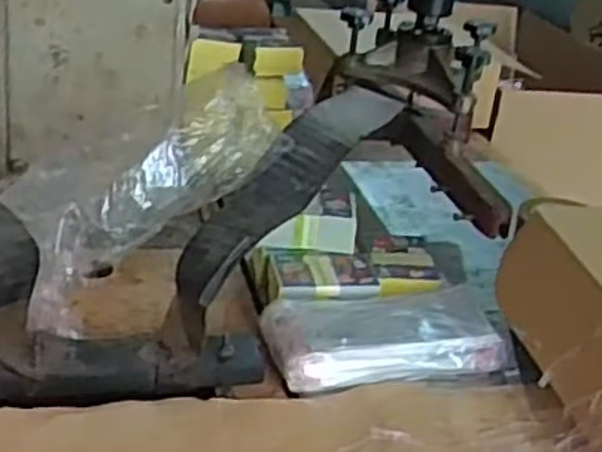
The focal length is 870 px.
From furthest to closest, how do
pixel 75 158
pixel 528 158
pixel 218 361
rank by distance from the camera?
1. pixel 528 158
2. pixel 75 158
3. pixel 218 361

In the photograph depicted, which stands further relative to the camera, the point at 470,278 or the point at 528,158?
the point at 528,158

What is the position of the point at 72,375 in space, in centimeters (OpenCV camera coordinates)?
(-16.7, 10.9, 64.2)

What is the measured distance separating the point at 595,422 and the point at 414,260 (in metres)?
0.266

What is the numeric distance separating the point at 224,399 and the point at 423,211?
44.7 centimetres

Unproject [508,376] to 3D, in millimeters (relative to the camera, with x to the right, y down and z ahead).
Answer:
(177, 128, 735)

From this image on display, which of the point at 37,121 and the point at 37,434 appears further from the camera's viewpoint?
the point at 37,121

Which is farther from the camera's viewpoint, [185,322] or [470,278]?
[470,278]

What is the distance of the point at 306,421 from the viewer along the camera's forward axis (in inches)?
25.72

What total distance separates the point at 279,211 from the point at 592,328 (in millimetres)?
278

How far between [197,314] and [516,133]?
118.8 centimetres

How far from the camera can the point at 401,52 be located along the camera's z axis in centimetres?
94.7

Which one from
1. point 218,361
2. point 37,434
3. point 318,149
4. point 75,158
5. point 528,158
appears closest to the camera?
point 37,434

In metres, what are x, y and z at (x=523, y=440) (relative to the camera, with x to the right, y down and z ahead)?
(0.170, 0.164, 0.660)

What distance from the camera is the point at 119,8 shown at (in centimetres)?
80.5

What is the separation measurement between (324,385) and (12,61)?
41.1 centimetres

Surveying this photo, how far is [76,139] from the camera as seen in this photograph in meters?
0.835

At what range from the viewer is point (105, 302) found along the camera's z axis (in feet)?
2.531

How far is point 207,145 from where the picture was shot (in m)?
0.692

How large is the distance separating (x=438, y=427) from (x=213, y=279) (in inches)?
8.07

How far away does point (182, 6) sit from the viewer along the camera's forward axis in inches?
32.28

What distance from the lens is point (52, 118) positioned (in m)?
0.829

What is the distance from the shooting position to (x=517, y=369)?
0.739 m
